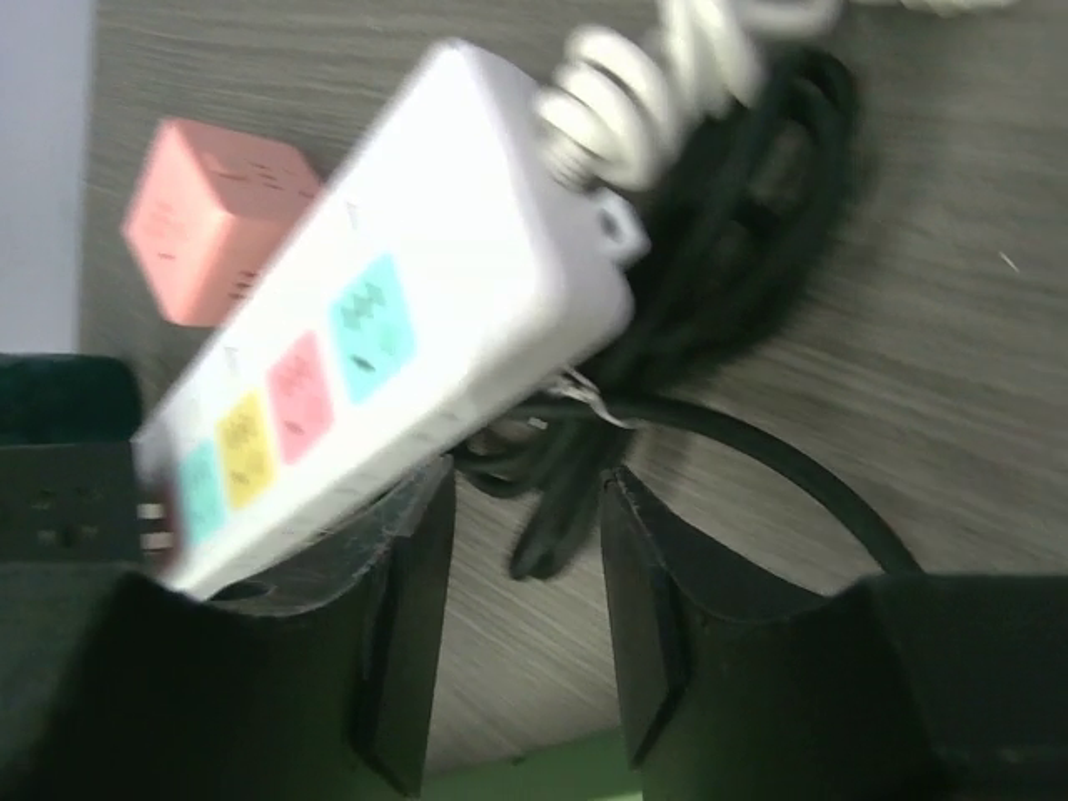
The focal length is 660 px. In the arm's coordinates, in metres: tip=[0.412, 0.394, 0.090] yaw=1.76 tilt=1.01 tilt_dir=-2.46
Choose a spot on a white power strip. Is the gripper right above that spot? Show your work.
White power strip: pixel (446, 276)
Where the gripper would land: (657, 453)
Offset right in the image ≈ -0.021 m
Offset up in the image ≈ 0.047 m
Image right, in the arm's axes = (cos(yaw), sin(yaw)) = (cos(1.76), sin(1.76)) = (-0.188, 0.982)
Image up, in the arm's axes = (-sin(yaw), cos(yaw)) = (-0.982, -0.188)
Move = offset right · image right + offset up · image up = -0.021 · (-0.188, 0.982) + 0.047 · (-0.982, -0.188) = (-0.042, -0.029) m
New position = tip + move = (0.412, 0.394) + (-0.042, -0.029) = (0.370, 0.365) m
Length of the move = √((-0.042)² + (-0.029)²) = 0.051 m
Lined up (within 0.02 m)? 0.051 ≥ 0.02, so no
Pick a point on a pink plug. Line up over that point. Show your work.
Pink plug: pixel (221, 196)
Where the gripper would land: (657, 453)
Offset right in the image ≈ -0.145 m
Offset up in the image ≈ 0.088 m
Image right, in the arm's axes = (cos(yaw), sin(yaw)) = (cos(1.76), sin(1.76)) = (-0.188, 0.982)
Image up, in the arm's axes = (-sin(yaw), cos(yaw)) = (-0.982, -0.188)
Move = offset right · image right + offset up · image up = -0.145 · (-0.188, 0.982) + 0.088 · (-0.982, -0.188) = (-0.059, -0.159) m
New position = tip + move = (0.412, 0.394) + (-0.059, -0.159) = (0.353, 0.235) m
Length of the move = √((-0.059)² + (-0.159)²) = 0.170 m
Lined up before moving (within 0.02 m)? 0.170 ≥ 0.02, so no
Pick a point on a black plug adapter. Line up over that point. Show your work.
Black plug adapter: pixel (69, 496)
Where the gripper would land: (657, 453)
Offset right in the image ≈ -0.188 m
Offset up in the image ≈ -0.022 m
Image right, in the arm's axes = (cos(yaw), sin(yaw)) = (cos(1.76), sin(1.76)) = (-0.188, 0.982)
Image up, in the arm's axes = (-sin(yaw), cos(yaw)) = (-0.982, -0.188)
Move = offset right · image right + offset up · image up = -0.188 · (-0.188, 0.982) + (-0.022) · (-0.982, -0.188) = (0.057, -0.180) m
New position = tip + move = (0.412, 0.394) + (0.057, -0.180) = (0.469, 0.214) m
Length of the move = √(0.057² + (-0.180)²) = 0.189 m
Lined up before moving (within 0.02 m)? 0.189 ≥ 0.02, so no
